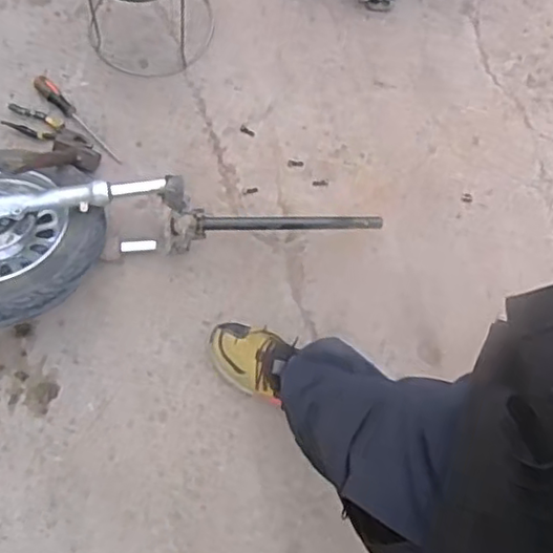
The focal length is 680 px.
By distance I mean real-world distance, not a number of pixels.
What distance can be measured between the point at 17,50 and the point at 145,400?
78.0 centimetres

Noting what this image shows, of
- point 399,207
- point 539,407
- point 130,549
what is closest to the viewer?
point 539,407

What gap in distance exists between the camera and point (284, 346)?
3.771ft

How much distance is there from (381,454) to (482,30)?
111.9cm

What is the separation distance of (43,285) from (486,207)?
2.774 ft

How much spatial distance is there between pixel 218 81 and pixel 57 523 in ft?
2.913

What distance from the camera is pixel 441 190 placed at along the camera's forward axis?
4.420ft

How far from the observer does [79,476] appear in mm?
1189

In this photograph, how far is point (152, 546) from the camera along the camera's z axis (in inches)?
46.16

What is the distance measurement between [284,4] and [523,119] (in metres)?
0.562

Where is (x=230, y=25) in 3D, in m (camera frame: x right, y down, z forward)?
(-0.099, -0.540, 1.417)

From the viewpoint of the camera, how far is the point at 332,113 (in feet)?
4.494

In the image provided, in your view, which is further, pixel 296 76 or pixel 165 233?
pixel 296 76

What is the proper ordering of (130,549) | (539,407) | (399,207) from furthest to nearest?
(399,207) > (130,549) > (539,407)

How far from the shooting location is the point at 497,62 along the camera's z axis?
1409 mm

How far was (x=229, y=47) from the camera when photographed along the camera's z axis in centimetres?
140.5

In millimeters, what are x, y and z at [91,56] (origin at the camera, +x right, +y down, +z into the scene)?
(-388, -465, 1390)

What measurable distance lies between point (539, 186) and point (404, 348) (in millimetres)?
453

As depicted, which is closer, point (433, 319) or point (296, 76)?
point (433, 319)

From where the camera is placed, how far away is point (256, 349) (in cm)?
117.8

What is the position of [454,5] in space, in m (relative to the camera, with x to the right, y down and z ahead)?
(0.384, -0.583, 1.420)

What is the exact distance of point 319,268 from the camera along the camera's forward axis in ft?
4.201

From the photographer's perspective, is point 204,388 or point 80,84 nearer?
point 204,388
